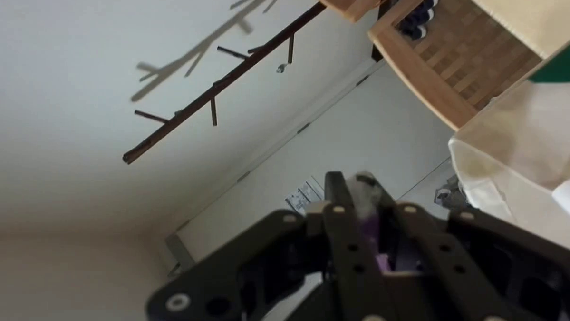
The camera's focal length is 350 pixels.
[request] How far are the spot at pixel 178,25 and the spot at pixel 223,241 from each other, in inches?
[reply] Approximately 83 in
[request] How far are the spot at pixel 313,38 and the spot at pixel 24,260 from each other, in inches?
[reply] Approximately 87 in
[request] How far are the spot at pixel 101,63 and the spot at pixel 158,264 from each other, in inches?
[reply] Approximately 88 in
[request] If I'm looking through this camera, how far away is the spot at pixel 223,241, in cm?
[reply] Approximately 312 cm
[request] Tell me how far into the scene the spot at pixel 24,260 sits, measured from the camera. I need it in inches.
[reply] Approximately 82 in
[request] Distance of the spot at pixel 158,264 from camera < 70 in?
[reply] No
